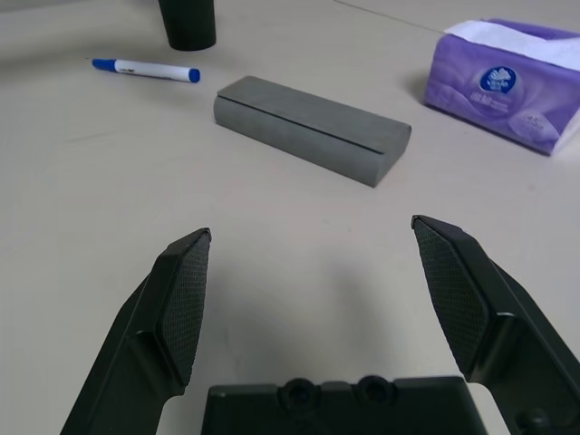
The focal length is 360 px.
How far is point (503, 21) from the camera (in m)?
0.320
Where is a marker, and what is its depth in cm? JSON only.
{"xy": [144, 70], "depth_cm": 39.4}
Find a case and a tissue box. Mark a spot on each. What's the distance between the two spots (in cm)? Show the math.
Case: at (313, 125), depth ≈ 27.1 cm
Tissue box: at (507, 81), depth ≈ 28.0 cm
Gap across the image ≈ 16.1 cm
Depth gap = 28.0 - 27.1 = 0.9 cm
Distance = √(gap across the image² + depth gap²) = √(16.1² + 0.9²) = 16.1 cm
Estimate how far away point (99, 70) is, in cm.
41.0
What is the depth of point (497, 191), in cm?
25.8
